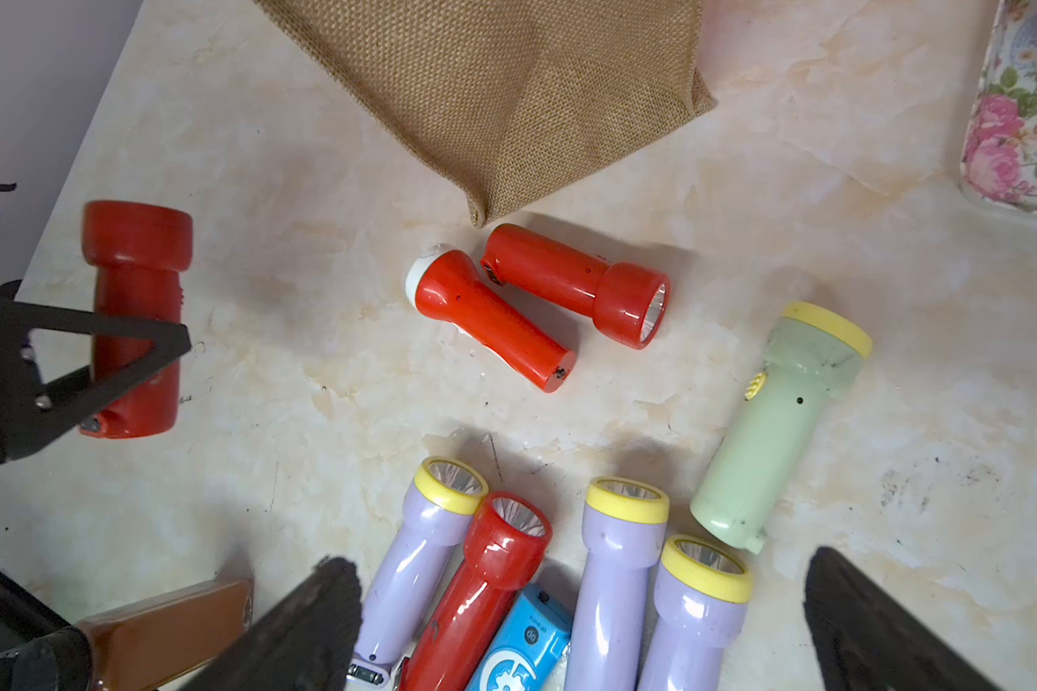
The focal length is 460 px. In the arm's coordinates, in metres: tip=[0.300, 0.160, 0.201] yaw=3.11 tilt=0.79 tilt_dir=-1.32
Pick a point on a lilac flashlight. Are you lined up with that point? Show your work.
Lilac flashlight: pixel (623, 525)
Spot straight below the gripper: (667, 511)
Gap right in the image ≈ -0.021 m
Gap up in the image ≈ -0.006 m
Image right, in the arm's axes = (cos(yaw), sin(yaw)) = (cos(3.11), sin(3.11)) = (-1.000, 0.032)
Image up, in the arm's axes = (-sin(yaw), cos(yaw)) = (-0.032, -1.000)
Move = gap right * image right + gap up * image up = -0.021 * (-1.000, 0.032) + (-0.006) * (-0.032, -1.000) = (0.021, 0.005) m
New position = tip + move = (0.300, 0.160) + (0.021, 0.005) = (0.321, 0.165) m
Distance to move = sqrt(0.021^2 + 0.005^2) = 0.022 m
Lined up (within 0.02 m)? 0.022 >= 0.02, so no
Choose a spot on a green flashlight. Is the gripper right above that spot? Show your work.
Green flashlight: pixel (814, 351)
Spot straight below the gripper: (667, 511)
Gap right in the image ≈ 0.079 m
Gap up in the image ≈ 0.074 m
Image right, in the arm's axes = (cos(yaw), sin(yaw)) = (cos(3.11), sin(3.11)) = (-1.000, 0.032)
Image up, in the arm's axes = (-sin(yaw), cos(yaw)) = (-0.032, -1.000)
Move = gap right * image right + gap up * image up = 0.079 * (-1.000, 0.032) + 0.074 * (-0.032, -1.000) = (-0.081, -0.071) m
New position = tip + move = (0.300, 0.160) + (-0.081, -0.071) = (0.219, 0.089) m
Distance to move = sqrt((-0.081)^2 + (-0.071)^2) = 0.108 m
Lined up (within 0.02 m)? 0.108 >= 0.02, so no
